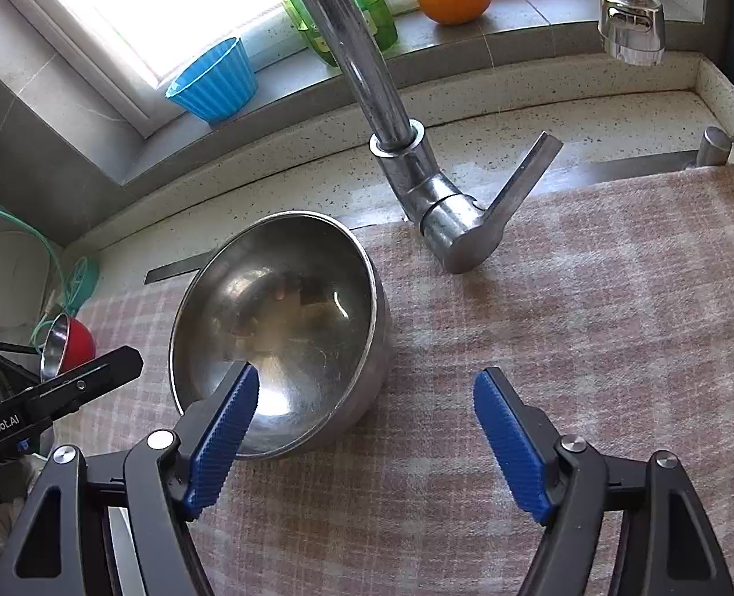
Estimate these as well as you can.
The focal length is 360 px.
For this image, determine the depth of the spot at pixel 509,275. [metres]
0.219 m
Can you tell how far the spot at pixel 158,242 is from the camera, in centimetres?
47.4 cm
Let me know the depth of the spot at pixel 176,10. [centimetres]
32.0 cm
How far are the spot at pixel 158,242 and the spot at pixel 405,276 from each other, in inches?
16.4 in
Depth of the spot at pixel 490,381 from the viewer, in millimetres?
100 mm
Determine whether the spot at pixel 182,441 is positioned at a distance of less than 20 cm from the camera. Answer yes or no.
yes
